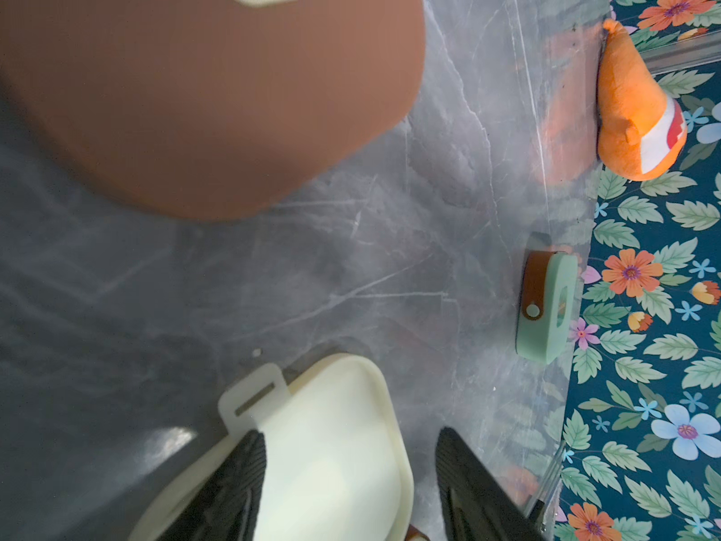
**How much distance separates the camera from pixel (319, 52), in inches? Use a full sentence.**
The distance from the camera to pixel (319, 52) is 2.8 inches.

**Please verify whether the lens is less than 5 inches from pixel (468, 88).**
No.

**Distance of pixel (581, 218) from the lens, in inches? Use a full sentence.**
Looking through the camera, pixel (581, 218) is about 19.5 inches away.

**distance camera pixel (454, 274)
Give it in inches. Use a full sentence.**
Along the camera's viewing axis, pixel (454, 274) is 7.6 inches out.

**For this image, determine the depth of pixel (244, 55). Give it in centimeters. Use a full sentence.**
From where the picture was taken, pixel (244, 55) is about 6.0 centimeters away.

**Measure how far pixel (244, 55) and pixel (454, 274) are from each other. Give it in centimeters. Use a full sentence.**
The distance separating pixel (244, 55) and pixel (454, 274) is roughly 16.3 centimeters.

